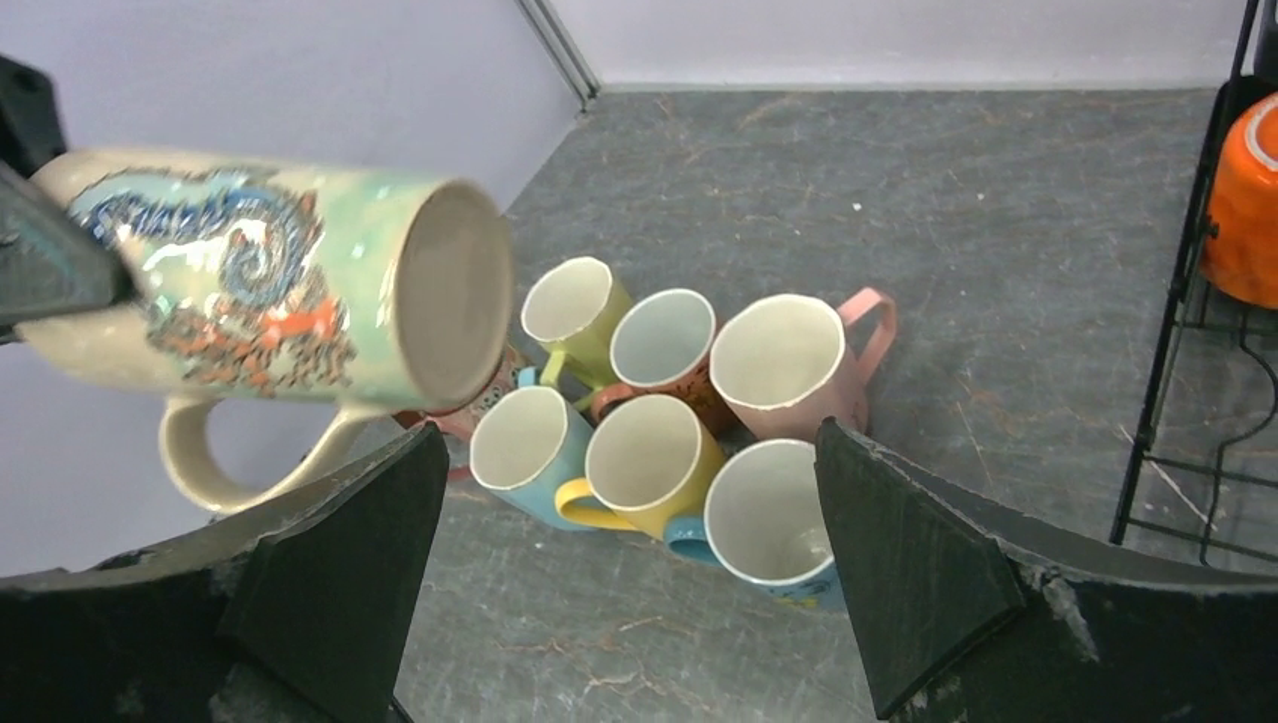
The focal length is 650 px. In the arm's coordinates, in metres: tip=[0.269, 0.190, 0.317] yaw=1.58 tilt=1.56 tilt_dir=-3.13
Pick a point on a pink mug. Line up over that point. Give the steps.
Pink mug: pixel (787, 372)
Going straight down, the gripper lands at: (881, 698)
Error right in the picture ~ -0.005 m
Error up in the picture ~ 0.180 m
Picture right, in the arm's axes = (cos(yaw), sin(yaw)) = (cos(1.58), sin(1.58)) = (-0.009, 1.000)
Picture up, in the arm's axes = (-sin(yaw), cos(yaw)) = (-1.000, -0.009)
Move = error right * picture right + error up * picture up = -0.005 * (-0.009, 1.000) + 0.180 * (-1.000, -0.009) = (-0.180, -0.007) m
Goal = tip + move = (0.269, 0.190) + (-0.180, -0.007) = (0.089, 0.183) m
Length of the move = sqrt((-0.180)**2 + (-0.007)**2) = 0.180 m
Lined up before the move (within 0.02 m)? 0.180 >= 0.02, so no
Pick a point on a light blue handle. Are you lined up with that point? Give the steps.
Light blue handle: pixel (684, 527)
Going straight down, the gripper lands at: (881, 698)
Error right in the picture ~ -0.077 m
Error up in the picture ~ 0.083 m
Picture right, in the arm's axes = (cos(yaw), sin(yaw)) = (cos(1.58), sin(1.58)) = (-0.009, 1.000)
Picture up, in the arm's axes = (-sin(yaw), cos(yaw)) = (-1.000, -0.009)
Move = error right * picture right + error up * picture up = -0.077 * (-0.009, 1.000) + 0.083 * (-1.000, -0.009) = (-0.082, -0.078) m
Goal = tip + move = (0.269, 0.190) + (-0.082, -0.078) = (0.187, 0.112) m
Length of the move = sqrt((-0.082)**2 + (-0.078)**2) = 0.113 m
Lined up (within 0.02 m)? 0.113 >= 0.02, so no
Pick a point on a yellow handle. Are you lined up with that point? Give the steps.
Yellow handle: pixel (574, 490)
Going straight down, the gripper lands at: (881, 698)
Error right in the picture ~ -0.151 m
Error up in the picture ~ 0.121 m
Picture right, in the arm's axes = (cos(yaw), sin(yaw)) = (cos(1.58), sin(1.58)) = (-0.009, 1.000)
Picture up, in the arm's axes = (-sin(yaw), cos(yaw)) = (-1.000, -0.009)
Move = error right * picture right + error up * picture up = -0.151 * (-0.009, 1.000) + 0.121 * (-1.000, -0.009) = (-0.120, -0.152) m
Goal = tip + move = (0.269, 0.190) + (-0.120, -0.152) = (0.149, 0.038) m
Length of the move = sqrt((-0.120)**2 + (-0.152)**2) = 0.194 m
Lined up (within 0.02 m)? 0.194 >= 0.02, so no
